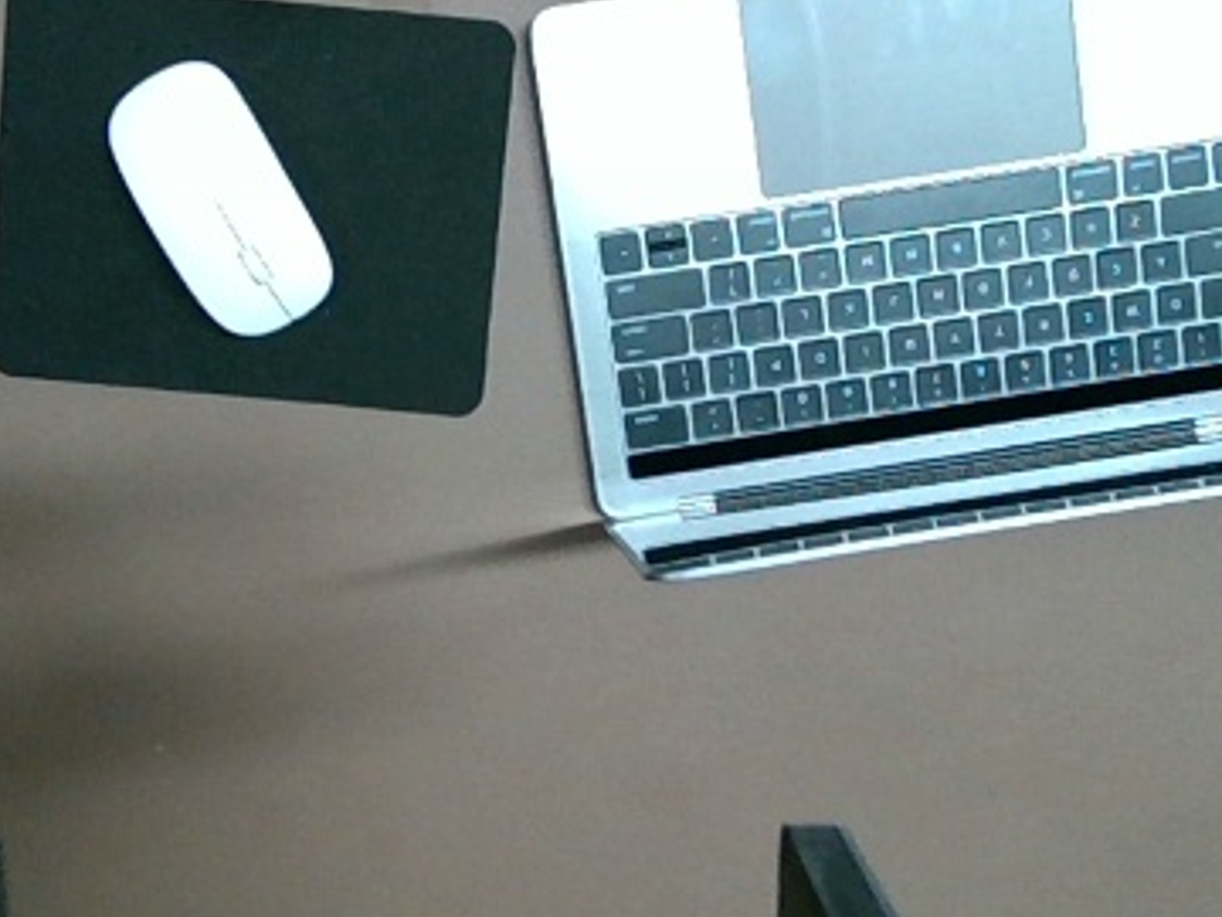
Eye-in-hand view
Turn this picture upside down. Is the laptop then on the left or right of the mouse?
left
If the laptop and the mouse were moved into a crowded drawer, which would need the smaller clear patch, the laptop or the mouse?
the mouse
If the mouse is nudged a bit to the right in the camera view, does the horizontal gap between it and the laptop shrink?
yes
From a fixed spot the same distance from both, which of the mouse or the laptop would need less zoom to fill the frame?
the laptop
